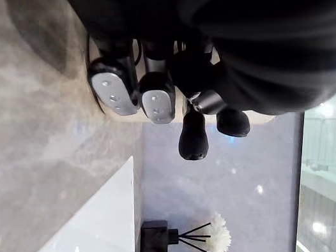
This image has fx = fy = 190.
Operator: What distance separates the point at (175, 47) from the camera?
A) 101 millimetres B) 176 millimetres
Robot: A)
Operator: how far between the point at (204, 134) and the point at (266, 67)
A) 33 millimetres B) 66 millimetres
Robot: B)
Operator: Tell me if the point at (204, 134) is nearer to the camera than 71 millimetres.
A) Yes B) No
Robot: B)
